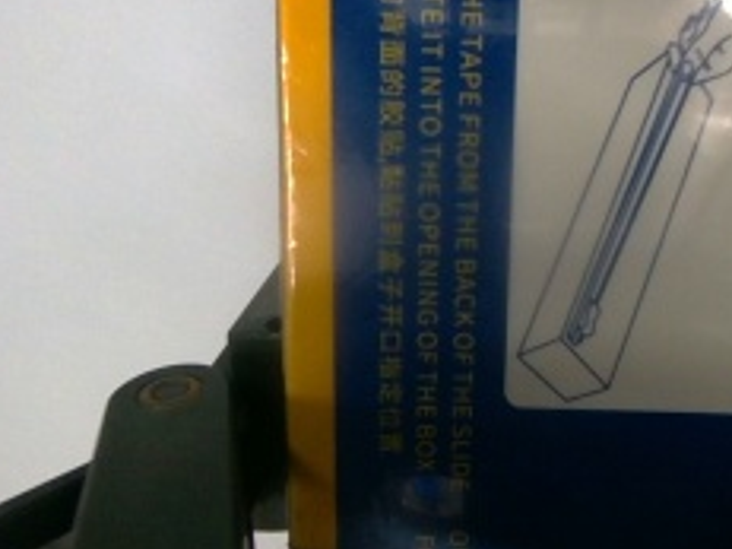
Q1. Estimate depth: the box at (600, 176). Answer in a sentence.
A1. The z-distance from the camera to the box at (600, 176) is 6.3 cm.

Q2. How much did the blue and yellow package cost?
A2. The photo doesn't show what it cost, so I can't tell.

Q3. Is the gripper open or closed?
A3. Can't tell from this view

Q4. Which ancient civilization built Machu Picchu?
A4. The Inca

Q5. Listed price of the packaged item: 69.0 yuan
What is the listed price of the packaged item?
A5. 69.0 yuan

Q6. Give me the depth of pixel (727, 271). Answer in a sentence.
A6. The scene depth at pixel (727, 271) is 6.3 cm.

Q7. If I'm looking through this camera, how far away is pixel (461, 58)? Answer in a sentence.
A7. Pixel (461, 58) is at a depth of 6.3 cm.

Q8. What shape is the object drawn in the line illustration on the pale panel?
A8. It is drawn as a long, narrow rectangular box.

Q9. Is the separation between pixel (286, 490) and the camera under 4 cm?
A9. No

